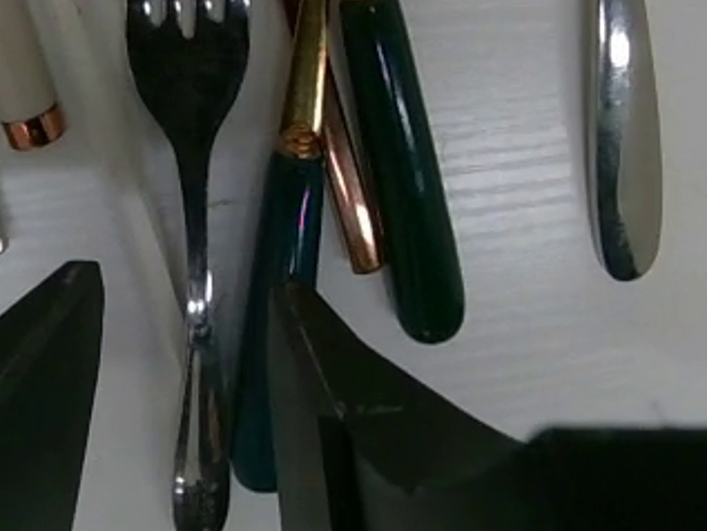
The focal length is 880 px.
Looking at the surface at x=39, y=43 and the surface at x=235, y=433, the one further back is the surface at x=235, y=433.
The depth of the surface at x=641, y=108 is 190 mm.
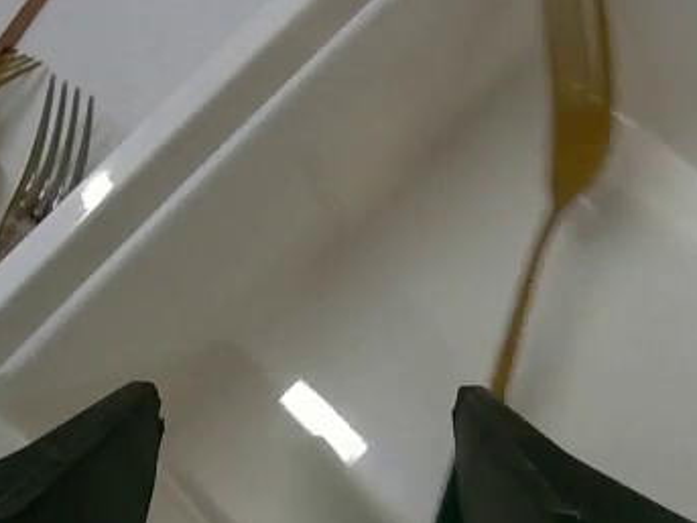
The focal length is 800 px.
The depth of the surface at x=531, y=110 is 238 mm.
